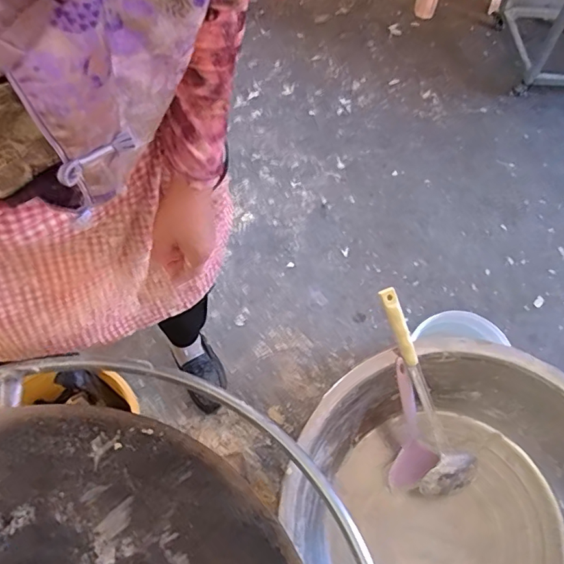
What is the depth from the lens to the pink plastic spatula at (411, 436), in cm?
80.2
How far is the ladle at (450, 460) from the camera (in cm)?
77.6
